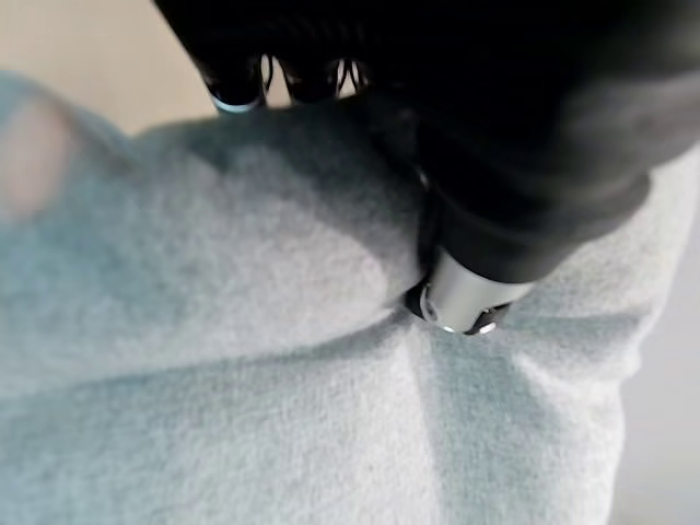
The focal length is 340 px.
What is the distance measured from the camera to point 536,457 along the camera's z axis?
106 millimetres

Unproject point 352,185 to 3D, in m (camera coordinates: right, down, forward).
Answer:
(-0.001, -0.023, 0.080)

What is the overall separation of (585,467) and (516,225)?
0.091m

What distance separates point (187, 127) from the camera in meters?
0.074

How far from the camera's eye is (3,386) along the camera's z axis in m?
0.071

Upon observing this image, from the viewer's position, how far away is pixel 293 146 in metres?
0.076

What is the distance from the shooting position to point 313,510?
0.275ft

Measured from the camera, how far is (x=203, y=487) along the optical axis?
0.083 m

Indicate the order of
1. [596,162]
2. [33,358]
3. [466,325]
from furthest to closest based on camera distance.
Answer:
[466,325] → [33,358] → [596,162]

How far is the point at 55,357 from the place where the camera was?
70mm

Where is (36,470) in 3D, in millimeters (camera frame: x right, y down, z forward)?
(-69, 41, 73)

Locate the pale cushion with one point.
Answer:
[275, 416]

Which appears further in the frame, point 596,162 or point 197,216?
point 197,216

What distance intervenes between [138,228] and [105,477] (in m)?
0.057

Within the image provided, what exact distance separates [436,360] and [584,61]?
0.087 meters

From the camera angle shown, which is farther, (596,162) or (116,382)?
(116,382)

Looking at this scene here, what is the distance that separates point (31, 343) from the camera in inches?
2.65
